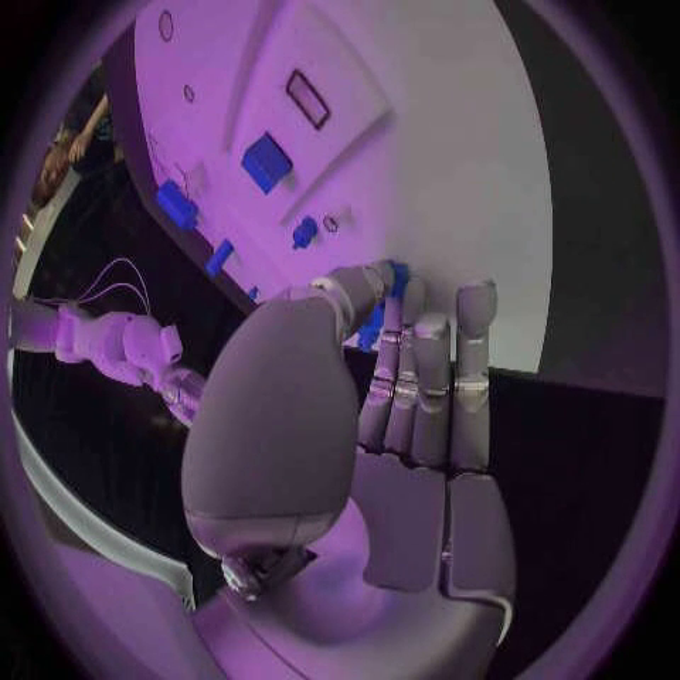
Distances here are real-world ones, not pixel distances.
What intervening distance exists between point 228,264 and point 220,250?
74 mm

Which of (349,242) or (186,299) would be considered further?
(186,299)

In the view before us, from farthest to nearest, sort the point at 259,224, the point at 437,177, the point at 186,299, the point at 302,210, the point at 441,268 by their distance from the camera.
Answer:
1. the point at 186,299
2. the point at 259,224
3. the point at 302,210
4. the point at 441,268
5. the point at 437,177

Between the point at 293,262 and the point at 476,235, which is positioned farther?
the point at 293,262

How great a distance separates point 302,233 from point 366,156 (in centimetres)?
6.3

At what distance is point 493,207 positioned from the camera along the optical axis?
62 mm

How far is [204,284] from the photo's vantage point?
512mm

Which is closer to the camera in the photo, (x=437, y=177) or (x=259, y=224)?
(x=437, y=177)

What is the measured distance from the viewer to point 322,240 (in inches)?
5.49

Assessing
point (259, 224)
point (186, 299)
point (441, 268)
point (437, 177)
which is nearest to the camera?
point (437, 177)

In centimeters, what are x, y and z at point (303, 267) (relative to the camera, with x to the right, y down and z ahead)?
(-3.8, -5.8, 18.0)

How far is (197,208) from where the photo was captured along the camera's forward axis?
0.192 meters

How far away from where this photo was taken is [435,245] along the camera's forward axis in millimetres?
95

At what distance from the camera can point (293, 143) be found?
3.08 inches

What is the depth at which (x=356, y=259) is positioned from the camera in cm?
13.7

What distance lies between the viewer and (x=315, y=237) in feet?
0.461

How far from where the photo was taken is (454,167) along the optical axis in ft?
0.201

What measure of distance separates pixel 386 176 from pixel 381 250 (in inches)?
1.63

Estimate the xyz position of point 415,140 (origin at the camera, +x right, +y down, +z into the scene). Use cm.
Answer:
(3.1, -6.9, 6.1)

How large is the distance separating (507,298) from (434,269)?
0.159 ft

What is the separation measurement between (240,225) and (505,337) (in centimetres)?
25.4

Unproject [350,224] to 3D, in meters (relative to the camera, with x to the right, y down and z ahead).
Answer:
(0.005, -0.060, 0.115)
